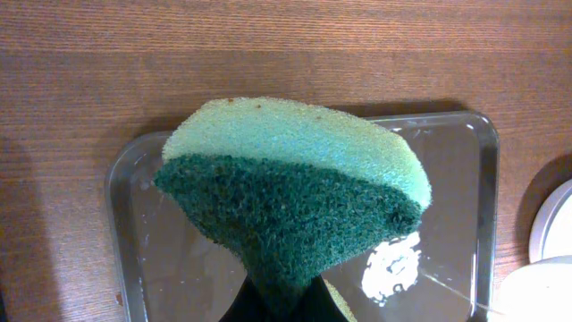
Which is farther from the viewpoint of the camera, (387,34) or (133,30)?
(387,34)

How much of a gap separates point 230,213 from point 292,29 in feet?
0.825

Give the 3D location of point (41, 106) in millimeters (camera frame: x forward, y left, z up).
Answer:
(231, 198, 44)

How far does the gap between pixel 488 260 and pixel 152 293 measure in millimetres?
401

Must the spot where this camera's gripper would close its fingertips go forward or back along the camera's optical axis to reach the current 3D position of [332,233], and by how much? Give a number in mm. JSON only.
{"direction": "back", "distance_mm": 28}

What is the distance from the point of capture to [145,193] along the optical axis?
25.9 centimetres

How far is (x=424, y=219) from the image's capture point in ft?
1.120

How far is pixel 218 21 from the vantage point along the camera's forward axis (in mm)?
257

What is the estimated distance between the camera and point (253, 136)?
0.063m

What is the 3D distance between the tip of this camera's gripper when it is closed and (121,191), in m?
0.214

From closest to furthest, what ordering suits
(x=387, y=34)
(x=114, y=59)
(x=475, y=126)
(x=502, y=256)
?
(x=114, y=59) → (x=387, y=34) → (x=475, y=126) → (x=502, y=256)

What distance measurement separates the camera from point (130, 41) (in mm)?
242

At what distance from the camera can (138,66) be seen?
245 millimetres

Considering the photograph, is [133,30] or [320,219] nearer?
[320,219]

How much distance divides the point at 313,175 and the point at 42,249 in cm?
29.0

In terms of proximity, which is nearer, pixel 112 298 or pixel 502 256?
pixel 112 298

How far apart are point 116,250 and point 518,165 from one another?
18.56 inches

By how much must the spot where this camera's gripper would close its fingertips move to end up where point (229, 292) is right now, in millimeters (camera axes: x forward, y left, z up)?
(196, 57, -98)

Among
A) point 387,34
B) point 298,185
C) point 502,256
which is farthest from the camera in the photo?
point 502,256

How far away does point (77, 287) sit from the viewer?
0.255m

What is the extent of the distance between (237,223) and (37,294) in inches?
11.44

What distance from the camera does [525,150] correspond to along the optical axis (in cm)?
37.1

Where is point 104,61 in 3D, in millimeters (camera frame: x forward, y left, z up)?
(238, 151, 83)

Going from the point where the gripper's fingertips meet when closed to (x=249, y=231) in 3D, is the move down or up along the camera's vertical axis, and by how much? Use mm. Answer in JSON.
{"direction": "up", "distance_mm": 18}

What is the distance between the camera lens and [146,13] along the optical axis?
24.2 cm

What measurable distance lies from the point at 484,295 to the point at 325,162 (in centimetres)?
44.0

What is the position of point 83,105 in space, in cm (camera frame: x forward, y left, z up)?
(23.9, 16.9, 4.6)
